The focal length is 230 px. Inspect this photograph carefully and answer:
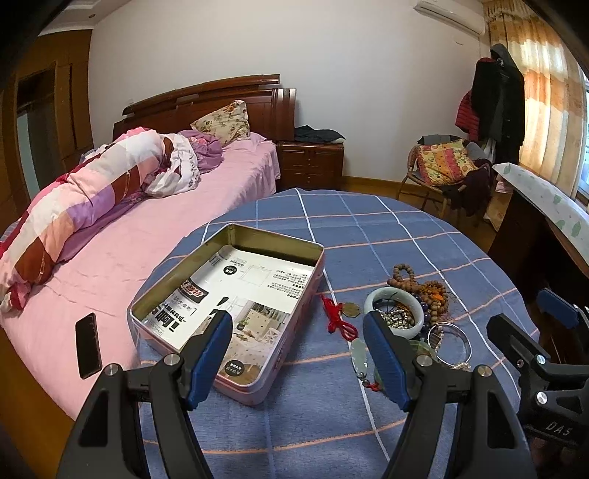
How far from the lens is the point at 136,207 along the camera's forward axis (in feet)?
2.663

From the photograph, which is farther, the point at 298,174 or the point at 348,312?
the point at 298,174

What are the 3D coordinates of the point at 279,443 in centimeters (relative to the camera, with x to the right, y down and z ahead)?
(-1.3, 15.9, 12.4)

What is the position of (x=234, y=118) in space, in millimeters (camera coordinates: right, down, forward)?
(-474, -960, 1575)

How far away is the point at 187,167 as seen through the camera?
3.181ft

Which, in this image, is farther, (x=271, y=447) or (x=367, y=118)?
(x=367, y=118)

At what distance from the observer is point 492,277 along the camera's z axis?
276mm

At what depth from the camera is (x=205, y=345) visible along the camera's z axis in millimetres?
79

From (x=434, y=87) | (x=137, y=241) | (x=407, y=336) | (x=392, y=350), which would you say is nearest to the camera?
(x=392, y=350)

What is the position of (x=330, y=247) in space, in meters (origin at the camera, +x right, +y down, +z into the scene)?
(0.056, 0.012, 0.354)

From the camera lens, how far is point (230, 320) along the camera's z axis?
10.6cm

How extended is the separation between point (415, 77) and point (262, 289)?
2315mm

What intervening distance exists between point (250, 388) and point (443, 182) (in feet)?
5.005

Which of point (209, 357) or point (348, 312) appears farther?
point (348, 312)

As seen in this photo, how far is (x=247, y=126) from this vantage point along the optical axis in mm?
1618

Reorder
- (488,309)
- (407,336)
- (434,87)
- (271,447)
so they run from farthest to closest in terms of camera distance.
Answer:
1. (434,87)
2. (488,309)
3. (407,336)
4. (271,447)

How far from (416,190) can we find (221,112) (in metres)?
1.879

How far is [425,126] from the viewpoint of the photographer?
5.798 ft

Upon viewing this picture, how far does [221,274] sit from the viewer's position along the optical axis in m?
0.292

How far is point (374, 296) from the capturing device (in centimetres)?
23.7

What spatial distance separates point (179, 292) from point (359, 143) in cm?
212.3

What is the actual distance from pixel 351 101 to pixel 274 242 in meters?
1.983

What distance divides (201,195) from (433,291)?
89.6 cm
